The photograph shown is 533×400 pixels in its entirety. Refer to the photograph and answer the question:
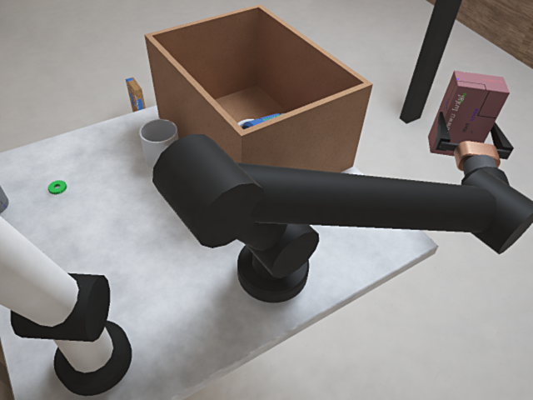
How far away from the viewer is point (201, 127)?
35.51 inches

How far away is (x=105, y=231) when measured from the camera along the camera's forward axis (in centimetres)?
88.5

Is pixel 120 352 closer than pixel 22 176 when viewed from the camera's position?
Yes

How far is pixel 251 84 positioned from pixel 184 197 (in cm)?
77.6

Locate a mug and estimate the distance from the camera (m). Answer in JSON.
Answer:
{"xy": [156, 134], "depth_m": 1.028}

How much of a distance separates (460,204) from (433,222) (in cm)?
5.1

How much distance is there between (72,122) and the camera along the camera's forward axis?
7.851ft

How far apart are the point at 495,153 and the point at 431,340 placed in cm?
101.2

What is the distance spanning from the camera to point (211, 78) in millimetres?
1136

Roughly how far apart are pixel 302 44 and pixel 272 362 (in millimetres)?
1066

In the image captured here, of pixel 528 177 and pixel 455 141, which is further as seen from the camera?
pixel 528 177

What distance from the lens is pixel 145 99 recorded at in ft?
8.384

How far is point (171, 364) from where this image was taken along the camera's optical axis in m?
0.711

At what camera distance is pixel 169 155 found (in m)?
0.546

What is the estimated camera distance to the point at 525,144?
239.8cm

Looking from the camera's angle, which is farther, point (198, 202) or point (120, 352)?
point (120, 352)

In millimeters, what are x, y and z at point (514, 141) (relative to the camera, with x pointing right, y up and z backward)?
(1332, 316, -2414)

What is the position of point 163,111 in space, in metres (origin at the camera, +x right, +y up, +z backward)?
(-0.247, 0.213, -1.079)

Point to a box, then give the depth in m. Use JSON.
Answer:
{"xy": [470, 107], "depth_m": 0.895}
